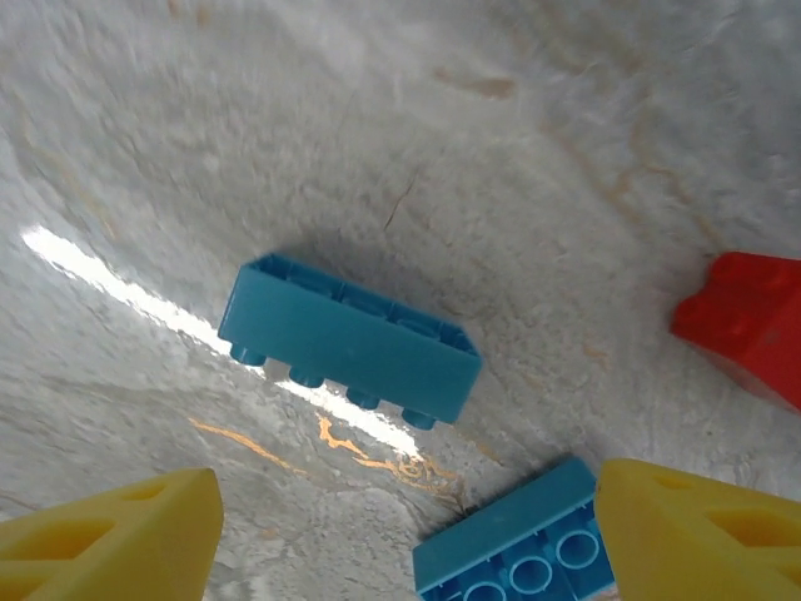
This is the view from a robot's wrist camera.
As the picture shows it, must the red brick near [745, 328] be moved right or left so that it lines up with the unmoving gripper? left
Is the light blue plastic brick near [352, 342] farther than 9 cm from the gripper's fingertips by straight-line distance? no
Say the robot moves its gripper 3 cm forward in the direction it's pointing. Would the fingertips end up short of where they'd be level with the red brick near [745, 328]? yes
